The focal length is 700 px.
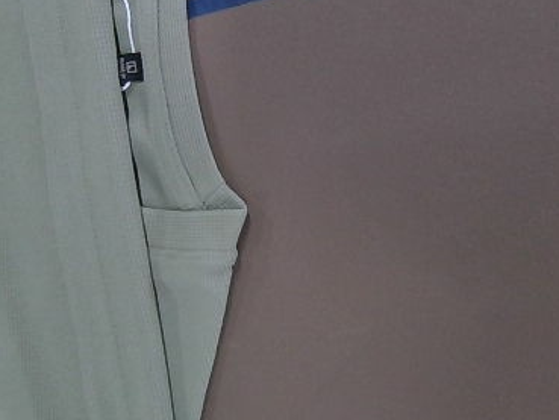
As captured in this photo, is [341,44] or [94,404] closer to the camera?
[341,44]

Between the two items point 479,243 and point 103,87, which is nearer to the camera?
point 479,243

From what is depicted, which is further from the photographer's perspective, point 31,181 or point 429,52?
point 31,181

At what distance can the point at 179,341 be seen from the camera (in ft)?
1.087

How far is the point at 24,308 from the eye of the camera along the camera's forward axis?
363mm

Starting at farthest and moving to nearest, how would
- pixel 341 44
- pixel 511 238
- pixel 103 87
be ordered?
1. pixel 103 87
2. pixel 341 44
3. pixel 511 238

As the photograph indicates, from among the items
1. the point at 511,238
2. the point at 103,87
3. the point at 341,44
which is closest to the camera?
the point at 511,238

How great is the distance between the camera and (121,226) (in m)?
0.338

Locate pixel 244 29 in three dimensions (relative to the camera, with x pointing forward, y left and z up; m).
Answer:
(0.320, 0.016, 0.083)

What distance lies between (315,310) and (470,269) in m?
0.070

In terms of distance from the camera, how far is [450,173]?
291 millimetres

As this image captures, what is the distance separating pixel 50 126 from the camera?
35.2 cm

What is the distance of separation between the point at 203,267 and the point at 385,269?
8.3 centimetres

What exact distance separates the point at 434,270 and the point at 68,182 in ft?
0.595

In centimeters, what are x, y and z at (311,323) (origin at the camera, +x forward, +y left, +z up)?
(31.2, -1.4, -5.0)

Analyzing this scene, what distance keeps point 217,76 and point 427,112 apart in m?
0.100

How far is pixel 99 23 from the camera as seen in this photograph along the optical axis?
33.8cm

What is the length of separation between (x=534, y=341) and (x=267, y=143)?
0.141m

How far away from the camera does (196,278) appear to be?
32.5cm

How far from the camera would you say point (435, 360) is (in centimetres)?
29.4

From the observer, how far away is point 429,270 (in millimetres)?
294

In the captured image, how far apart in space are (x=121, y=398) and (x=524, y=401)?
18.4 cm

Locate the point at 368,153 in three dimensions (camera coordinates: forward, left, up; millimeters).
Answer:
(302, -39, 24)
